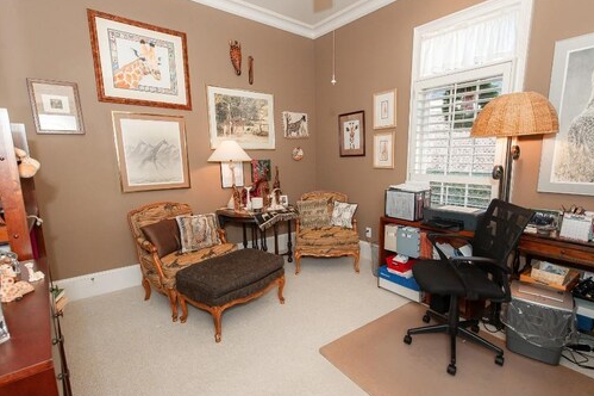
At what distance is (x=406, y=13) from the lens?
3253mm

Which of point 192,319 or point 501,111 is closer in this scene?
point 501,111

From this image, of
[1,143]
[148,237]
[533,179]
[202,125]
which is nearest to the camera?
[1,143]

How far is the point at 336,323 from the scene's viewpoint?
2.48 meters

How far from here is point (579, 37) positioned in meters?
2.07

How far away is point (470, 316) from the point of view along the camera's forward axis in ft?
7.91

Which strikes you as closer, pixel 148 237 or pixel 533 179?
pixel 533 179

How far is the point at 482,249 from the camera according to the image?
2134 mm

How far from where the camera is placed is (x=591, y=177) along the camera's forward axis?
2.05m

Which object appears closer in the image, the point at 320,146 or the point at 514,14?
the point at 514,14

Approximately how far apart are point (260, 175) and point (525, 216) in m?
3.10

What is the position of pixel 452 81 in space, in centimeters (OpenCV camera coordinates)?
(160, -117, 290)

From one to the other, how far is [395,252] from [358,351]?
133 centimetres

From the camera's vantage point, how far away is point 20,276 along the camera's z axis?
140cm

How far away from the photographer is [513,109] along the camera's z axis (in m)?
1.95

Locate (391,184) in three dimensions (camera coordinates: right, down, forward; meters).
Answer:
(1.20, -0.17, 3.61)

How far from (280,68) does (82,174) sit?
2688mm

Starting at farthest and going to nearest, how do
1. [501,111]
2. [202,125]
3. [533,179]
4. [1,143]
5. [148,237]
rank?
[202,125] → [148,237] → [533,179] → [501,111] → [1,143]

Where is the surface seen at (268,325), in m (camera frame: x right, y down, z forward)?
(-0.23, 1.09, 2.52)

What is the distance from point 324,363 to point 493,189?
2191 millimetres

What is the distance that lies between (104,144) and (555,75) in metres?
4.11

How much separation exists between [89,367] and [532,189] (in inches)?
144

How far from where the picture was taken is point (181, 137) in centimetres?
354
